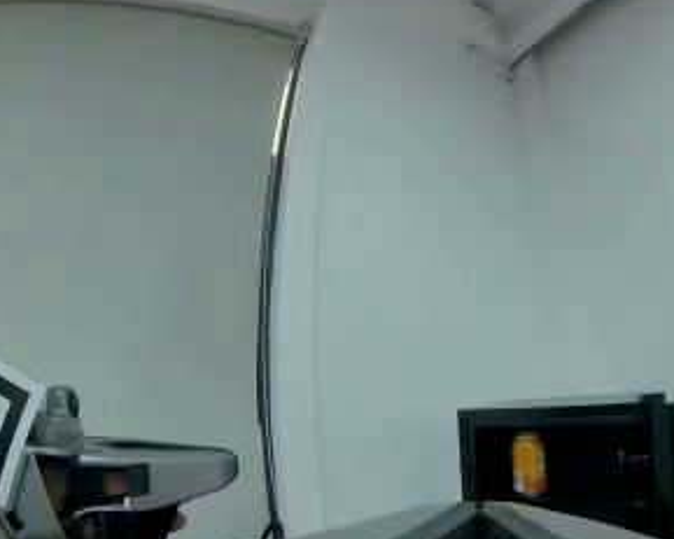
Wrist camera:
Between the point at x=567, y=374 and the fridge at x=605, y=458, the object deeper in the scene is the point at x=567, y=374.
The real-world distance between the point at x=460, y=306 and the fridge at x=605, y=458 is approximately 76 cm.
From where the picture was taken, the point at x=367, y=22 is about 147 cm away.
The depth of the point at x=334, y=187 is 117 cm.
